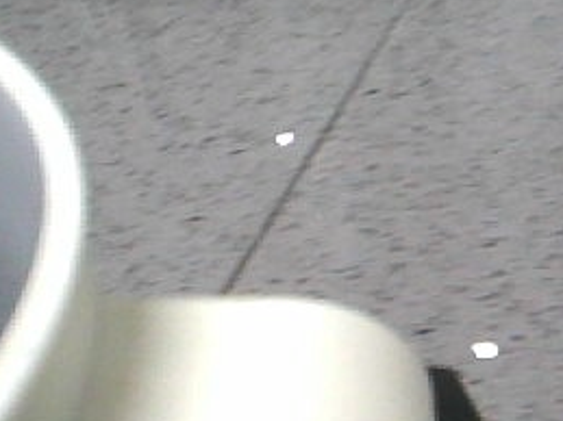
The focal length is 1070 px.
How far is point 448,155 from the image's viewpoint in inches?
11.27

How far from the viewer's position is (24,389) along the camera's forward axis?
0.224 ft

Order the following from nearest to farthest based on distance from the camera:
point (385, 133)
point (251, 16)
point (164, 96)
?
1. point (385, 133)
2. point (164, 96)
3. point (251, 16)

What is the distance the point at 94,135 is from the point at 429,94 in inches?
3.82

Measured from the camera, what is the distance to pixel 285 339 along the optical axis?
0.085m

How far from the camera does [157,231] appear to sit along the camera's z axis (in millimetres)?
276

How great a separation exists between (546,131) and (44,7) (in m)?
0.183

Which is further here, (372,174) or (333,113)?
(333,113)

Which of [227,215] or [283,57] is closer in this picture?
[227,215]

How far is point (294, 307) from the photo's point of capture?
88mm

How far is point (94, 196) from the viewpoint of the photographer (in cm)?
29.1

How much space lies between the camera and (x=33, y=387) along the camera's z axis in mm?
69

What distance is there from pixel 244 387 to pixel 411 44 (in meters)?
0.263

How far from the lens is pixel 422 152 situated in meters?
0.289

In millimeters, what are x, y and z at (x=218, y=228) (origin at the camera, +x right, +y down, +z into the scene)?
(-16, 5, 274)

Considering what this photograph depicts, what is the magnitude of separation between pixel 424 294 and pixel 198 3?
16.2 centimetres

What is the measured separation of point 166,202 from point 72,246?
0.209 m

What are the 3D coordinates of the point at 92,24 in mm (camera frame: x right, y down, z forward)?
(-63, -62, 363)

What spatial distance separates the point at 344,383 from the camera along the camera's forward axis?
0.269 ft

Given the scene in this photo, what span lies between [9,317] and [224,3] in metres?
0.266

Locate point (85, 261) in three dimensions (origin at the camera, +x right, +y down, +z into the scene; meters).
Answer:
(-0.014, 0.004, 0.078)

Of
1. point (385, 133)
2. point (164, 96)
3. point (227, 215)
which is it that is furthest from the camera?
point (164, 96)

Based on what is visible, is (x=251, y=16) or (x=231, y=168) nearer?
(x=231, y=168)
